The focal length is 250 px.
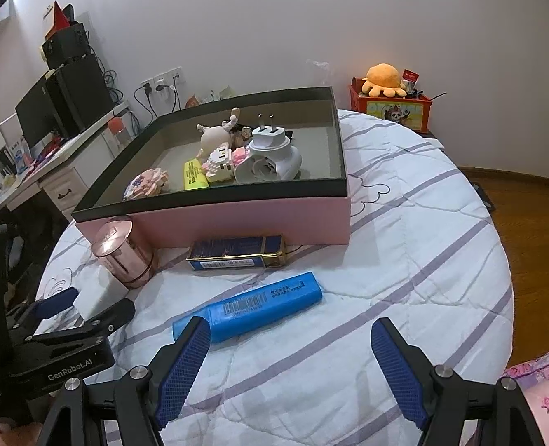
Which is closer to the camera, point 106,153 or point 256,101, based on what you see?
point 256,101

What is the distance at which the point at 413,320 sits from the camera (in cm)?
13.5

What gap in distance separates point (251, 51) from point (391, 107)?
2.164ft

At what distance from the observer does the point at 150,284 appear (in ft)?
0.657

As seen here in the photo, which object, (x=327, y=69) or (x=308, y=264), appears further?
(x=327, y=69)

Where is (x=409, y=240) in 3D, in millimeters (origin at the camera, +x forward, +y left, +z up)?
(180, -106, -12)

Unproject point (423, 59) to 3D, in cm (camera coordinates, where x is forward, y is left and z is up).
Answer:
(87.0, -67.8, 81.4)

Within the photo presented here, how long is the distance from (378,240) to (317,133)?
0.197 meters

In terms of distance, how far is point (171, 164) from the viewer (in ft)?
1.138

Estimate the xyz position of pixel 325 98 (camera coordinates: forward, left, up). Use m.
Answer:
(0.327, -0.069, 0.179)

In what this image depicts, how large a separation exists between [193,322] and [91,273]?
0.684 feet

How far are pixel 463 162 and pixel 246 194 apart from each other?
162.2 cm

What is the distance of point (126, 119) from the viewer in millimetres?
1149

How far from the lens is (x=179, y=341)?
0.088 meters

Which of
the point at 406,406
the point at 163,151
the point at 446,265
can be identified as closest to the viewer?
the point at 406,406

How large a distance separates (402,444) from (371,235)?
153 millimetres

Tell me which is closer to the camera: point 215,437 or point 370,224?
point 215,437

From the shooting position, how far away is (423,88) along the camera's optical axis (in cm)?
97.8

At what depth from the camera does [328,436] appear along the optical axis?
0.319ft

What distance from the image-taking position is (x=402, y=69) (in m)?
0.937

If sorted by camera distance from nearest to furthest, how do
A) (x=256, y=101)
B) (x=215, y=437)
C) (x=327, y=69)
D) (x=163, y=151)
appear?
(x=215, y=437), (x=256, y=101), (x=163, y=151), (x=327, y=69)

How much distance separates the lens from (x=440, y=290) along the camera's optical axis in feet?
0.473

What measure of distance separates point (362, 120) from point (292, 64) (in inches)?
34.50
